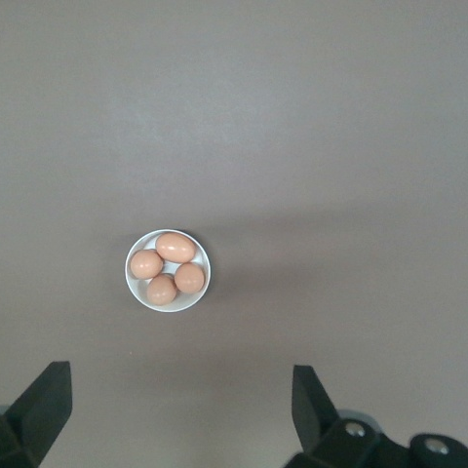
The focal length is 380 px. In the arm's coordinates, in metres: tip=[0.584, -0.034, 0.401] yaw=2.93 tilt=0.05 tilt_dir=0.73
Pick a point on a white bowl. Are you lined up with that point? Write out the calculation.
White bowl: pixel (184, 299)
Spot straight below the gripper: (207, 234)
Error right in the picture ≈ -0.034 m
Error up in the picture ≈ -0.091 m
Picture right, in the arm's axes = (cos(yaw), sin(yaw)) = (cos(2.93), sin(2.93)) = (-0.978, 0.210)
Picture up, in the arm's axes = (-sin(yaw), cos(yaw)) = (-0.210, -0.978)
Move = error right × picture right + error up × picture up = -0.034 × (-0.978, 0.210) + (-0.091) × (-0.210, -0.978) = (0.052, 0.082) m
New position = tip + move = (0.584, -0.034) + (0.052, 0.082) = (0.636, 0.048) m
Distance to move = √(0.052² + 0.082²) = 0.097 m
Lined up (within 0.02 m)? 0.097 ≥ 0.02, so no
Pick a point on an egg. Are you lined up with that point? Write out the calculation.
Egg: pixel (174, 246)
Spot straight below the gripper: (207, 234)
Error right in the picture ≈ -0.045 m
Error up in the picture ≈ -0.010 m
Picture right, in the arm's axes = (cos(yaw), sin(yaw)) = (cos(2.93), sin(2.93)) = (-0.978, 0.210)
Picture up, in the arm's axes = (-sin(yaw), cos(yaw)) = (-0.210, -0.978)
Move = error right × picture right + error up × picture up = -0.045 × (-0.978, 0.210) + (-0.010) × (-0.210, -0.978) = (0.046, 0.000) m
New position = tip + move = (0.584, -0.034) + (0.046, 0.000) = (0.630, -0.034) m
Distance to move = √(0.046² + 0.000²) = 0.046 m
Lined up (within 0.02 m)? 0.046 ≥ 0.02, so no
